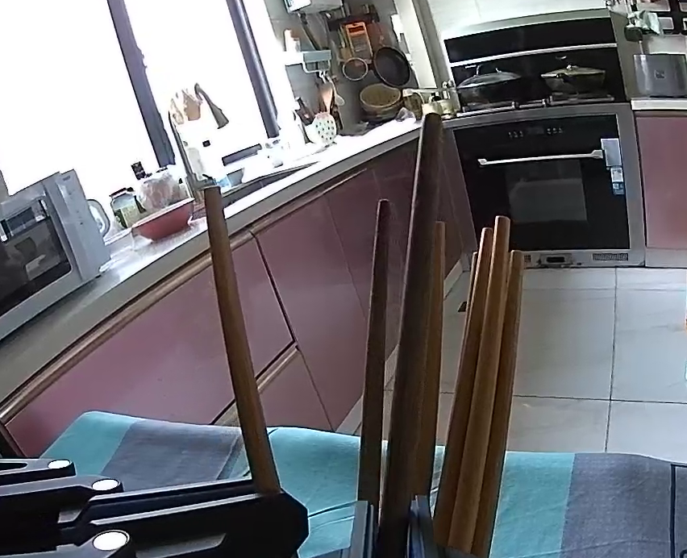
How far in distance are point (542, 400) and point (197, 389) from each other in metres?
0.999

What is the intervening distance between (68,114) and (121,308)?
97.0cm

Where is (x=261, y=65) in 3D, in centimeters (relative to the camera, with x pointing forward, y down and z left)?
(220.5, -103.7, 39.7)

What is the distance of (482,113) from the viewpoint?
2.056 metres

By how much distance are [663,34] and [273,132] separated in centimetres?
194.2

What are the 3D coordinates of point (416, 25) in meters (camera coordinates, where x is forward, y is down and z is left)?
(2.413, -1.394, -0.349)

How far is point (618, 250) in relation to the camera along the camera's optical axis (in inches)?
77.80

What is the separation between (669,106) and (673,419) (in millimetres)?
1271

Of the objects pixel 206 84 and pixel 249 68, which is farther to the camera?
pixel 249 68

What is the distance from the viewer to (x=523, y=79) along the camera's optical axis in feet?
6.864

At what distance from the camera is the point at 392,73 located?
2.554 metres

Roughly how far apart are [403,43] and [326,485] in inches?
104.77

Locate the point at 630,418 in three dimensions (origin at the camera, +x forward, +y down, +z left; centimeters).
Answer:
(117.8, 35.6, -80.4)

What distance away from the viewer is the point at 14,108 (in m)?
1.206

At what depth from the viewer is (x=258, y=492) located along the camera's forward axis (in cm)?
11.1

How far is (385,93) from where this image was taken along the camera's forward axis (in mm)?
2558

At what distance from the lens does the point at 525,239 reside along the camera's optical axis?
7.195 ft

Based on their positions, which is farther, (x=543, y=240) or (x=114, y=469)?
(x=543, y=240)

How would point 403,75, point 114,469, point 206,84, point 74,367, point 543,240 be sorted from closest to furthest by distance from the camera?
point 114,469 → point 74,367 → point 206,84 → point 543,240 → point 403,75

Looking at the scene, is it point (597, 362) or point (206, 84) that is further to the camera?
point (206, 84)

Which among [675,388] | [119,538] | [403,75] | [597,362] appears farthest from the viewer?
[403,75]

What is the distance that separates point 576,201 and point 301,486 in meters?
2.034

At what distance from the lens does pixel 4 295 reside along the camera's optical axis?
2.562 ft
